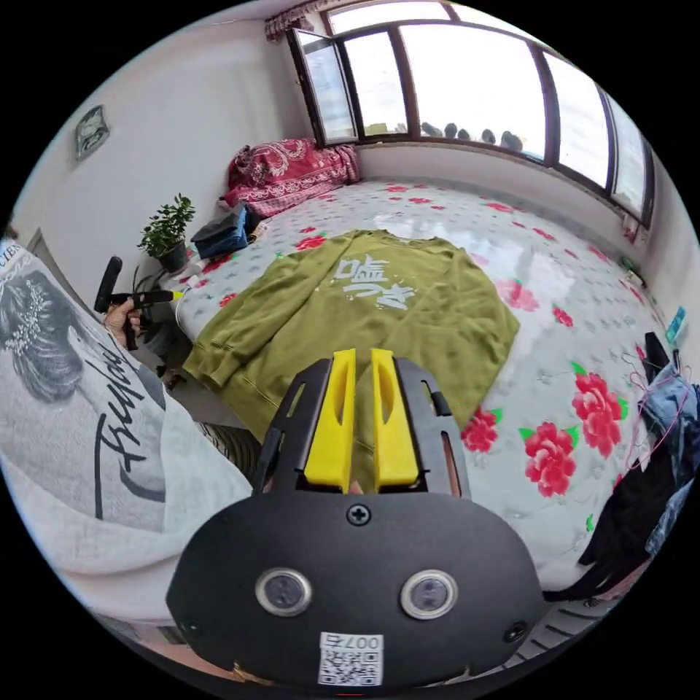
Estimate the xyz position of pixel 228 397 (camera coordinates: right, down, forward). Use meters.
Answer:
(-0.213, 0.072, 0.318)

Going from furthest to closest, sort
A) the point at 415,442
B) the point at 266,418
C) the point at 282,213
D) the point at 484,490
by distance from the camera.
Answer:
the point at 282,213 > the point at 266,418 > the point at 484,490 > the point at 415,442

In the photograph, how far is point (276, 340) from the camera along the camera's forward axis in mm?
357

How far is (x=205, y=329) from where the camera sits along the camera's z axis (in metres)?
0.392

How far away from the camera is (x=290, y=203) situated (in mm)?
1105

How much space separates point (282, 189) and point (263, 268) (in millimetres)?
919

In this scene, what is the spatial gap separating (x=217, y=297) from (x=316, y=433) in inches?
26.26

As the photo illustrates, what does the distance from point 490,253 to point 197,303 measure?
964 mm

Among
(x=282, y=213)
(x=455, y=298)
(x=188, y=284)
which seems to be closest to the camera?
(x=455, y=298)

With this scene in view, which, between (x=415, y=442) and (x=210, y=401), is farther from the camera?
(x=210, y=401)

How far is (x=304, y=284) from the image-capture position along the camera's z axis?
1.512 feet

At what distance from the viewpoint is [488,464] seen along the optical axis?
8.43 inches

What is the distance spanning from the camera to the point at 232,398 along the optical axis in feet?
1.032

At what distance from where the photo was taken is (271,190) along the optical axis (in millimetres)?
988

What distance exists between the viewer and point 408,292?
40.8cm

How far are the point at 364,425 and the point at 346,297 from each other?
10.78 inches

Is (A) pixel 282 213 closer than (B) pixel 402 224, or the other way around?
(B) pixel 402 224

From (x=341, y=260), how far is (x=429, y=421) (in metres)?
0.539

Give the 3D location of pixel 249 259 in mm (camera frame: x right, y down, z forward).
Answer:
(-394, -378, 687)

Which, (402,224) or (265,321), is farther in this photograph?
(402,224)

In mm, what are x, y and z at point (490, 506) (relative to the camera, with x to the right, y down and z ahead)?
(181, 193, 181)

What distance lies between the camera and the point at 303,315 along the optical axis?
0.399 m

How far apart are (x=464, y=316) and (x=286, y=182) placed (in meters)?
1.440
